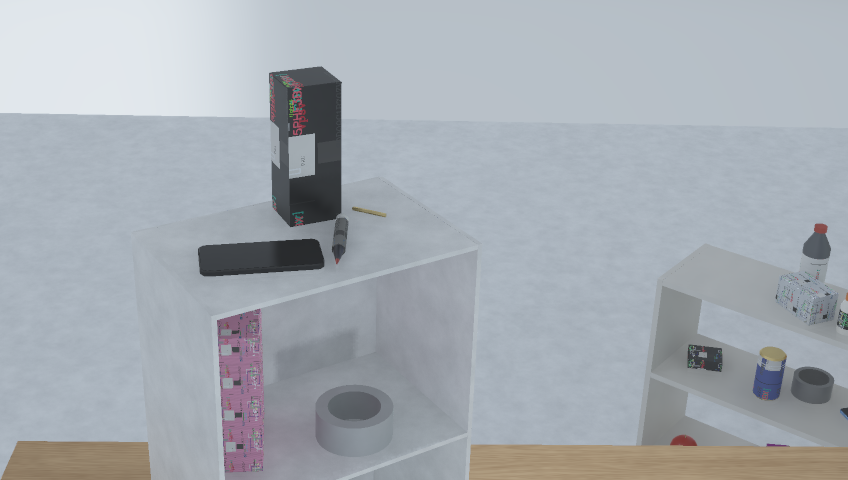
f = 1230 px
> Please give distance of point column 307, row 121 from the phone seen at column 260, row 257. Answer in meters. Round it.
0.2
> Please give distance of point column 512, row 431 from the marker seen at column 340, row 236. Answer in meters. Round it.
2.4
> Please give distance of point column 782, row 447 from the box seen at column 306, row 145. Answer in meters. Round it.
1.2
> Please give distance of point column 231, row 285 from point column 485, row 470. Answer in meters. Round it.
0.9
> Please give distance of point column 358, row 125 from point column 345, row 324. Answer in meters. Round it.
4.4
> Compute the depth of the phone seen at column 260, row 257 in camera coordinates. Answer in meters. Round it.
1.6
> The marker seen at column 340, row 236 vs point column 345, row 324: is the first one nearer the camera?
Yes.
